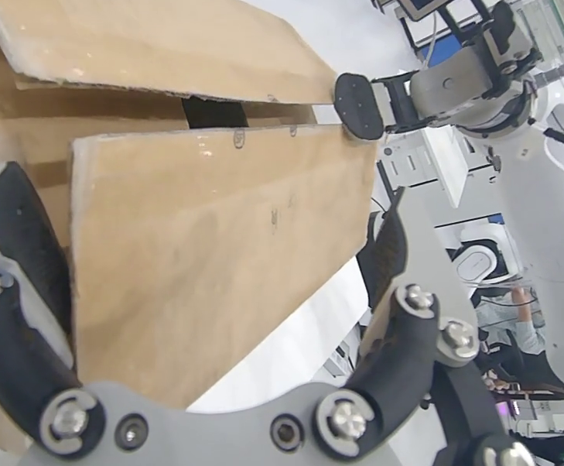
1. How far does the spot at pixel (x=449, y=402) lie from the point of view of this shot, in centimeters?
8.7 centimeters
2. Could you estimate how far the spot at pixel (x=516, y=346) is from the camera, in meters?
2.326 meters
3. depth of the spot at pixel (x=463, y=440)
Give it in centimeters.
8.0 centimeters
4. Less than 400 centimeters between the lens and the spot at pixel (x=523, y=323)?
Yep
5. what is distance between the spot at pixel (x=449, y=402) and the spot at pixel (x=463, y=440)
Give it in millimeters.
8 millimeters
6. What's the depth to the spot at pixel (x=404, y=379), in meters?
0.076 meters
